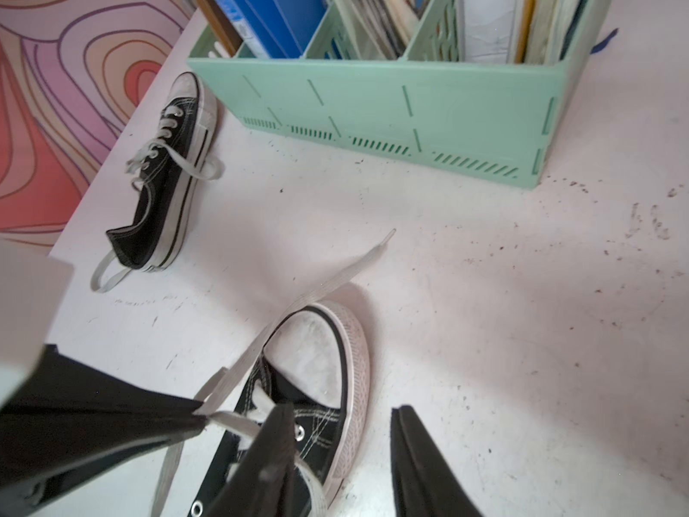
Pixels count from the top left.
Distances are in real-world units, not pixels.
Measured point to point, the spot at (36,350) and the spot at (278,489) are 6.8 cm apart.
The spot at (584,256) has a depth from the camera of 17.8 cm.
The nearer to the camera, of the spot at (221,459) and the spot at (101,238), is the spot at (221,459).
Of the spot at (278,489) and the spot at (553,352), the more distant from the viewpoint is the spot at (553,352).
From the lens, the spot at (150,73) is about 56.6 cm away.
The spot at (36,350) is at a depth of 7.1 cm.
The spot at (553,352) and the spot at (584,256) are 5.9 cm apart.
